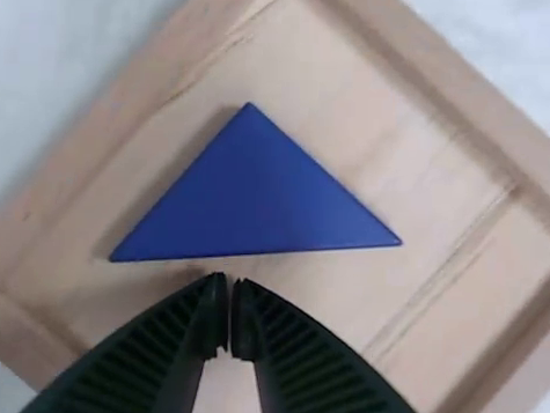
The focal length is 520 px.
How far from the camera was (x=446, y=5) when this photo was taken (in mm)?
133

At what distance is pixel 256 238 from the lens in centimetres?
12.8

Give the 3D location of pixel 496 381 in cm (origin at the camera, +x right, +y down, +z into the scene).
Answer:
(5.5, 4.4, 13.4)

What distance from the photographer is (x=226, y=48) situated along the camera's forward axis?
12.9 centimetres

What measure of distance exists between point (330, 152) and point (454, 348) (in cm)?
6.0

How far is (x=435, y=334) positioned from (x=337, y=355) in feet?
0.158

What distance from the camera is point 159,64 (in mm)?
125

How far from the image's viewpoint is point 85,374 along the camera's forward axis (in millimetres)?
91

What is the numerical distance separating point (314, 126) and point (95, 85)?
0.055m

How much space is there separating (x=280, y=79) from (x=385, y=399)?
3.10 inches

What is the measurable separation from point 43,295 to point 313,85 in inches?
3.34

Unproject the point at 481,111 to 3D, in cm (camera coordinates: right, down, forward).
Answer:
(4.9, -2.3, 12.8)

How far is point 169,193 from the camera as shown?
0.413 ft

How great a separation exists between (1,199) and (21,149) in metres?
0.013

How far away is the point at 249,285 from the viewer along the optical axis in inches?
4.74

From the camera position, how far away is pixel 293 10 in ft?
0.426

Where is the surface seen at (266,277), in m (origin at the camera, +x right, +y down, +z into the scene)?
(-0.002, 0.018, 0.132)

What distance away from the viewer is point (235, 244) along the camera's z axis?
0.417ft
